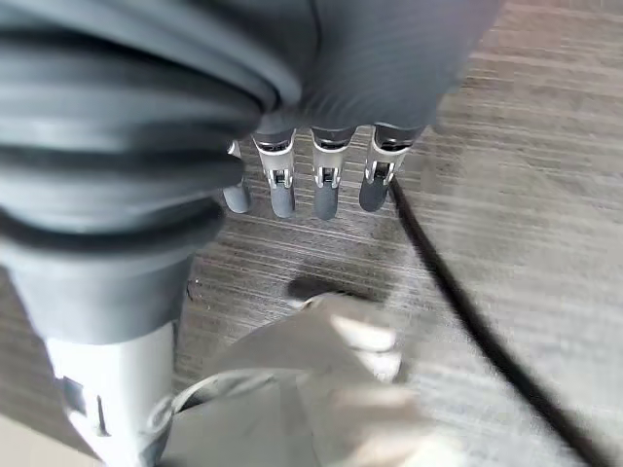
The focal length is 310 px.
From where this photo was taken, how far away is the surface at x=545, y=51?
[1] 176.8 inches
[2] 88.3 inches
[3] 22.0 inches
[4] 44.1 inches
[3] 22.0 inches

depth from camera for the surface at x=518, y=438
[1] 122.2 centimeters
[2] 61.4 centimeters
[2] 61.4 centimeters

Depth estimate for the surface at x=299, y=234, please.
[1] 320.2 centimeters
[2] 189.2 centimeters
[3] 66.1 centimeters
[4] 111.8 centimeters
[3] 66.1 centimeters

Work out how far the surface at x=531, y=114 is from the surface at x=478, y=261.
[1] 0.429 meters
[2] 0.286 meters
[2] 0.286 meters

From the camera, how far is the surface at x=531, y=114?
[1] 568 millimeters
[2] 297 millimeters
[1] 568 millimeters

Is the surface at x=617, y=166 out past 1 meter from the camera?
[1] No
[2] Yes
[1] No

